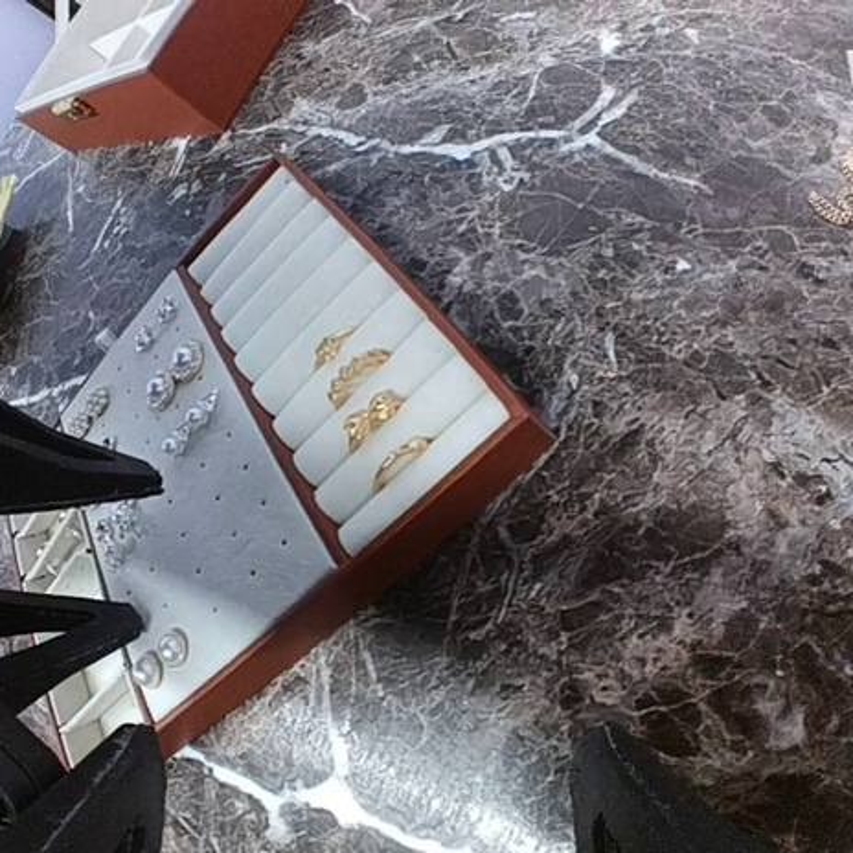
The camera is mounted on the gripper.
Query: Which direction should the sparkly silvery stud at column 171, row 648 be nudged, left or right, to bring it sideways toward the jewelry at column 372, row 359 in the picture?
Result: right
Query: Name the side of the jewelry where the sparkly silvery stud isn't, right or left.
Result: right
